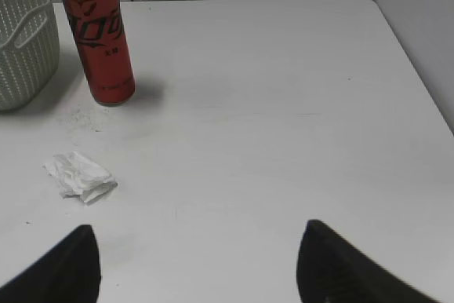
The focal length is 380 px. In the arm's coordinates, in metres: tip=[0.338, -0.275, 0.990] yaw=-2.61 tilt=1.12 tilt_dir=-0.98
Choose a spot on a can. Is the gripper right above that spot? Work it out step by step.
Can: pixel (102, 47)
Where the gripper would land: below the image
Error right in the image ≈ -0.110 m
Error up in the image ≈ 0.299 m
Image right, in the arm's axes = (cos(yaw), sin(yaw)) = (cos(-2.61), sin(-2.61)) = (-0.862, -0.507)
Image up, in the arm's axes = (-sin(yaw), cos(yaw)) = (0.507, -0.862)
Move = error right × image right + error up × image up = -0.110 × (-0.862, -0.507) + 0.299 × (0.507, -0.862) = (0.246, -0.202) m
Goal = tip + move = (0.338, -0.275) + (0.246, -0.202) = (0.584, -0.477) m
Length of the move = √(0.246² + (-0.202)²) = 0.318 m
Lined up (within 0.02 m)? 0.318 ≥ 0.02, so no
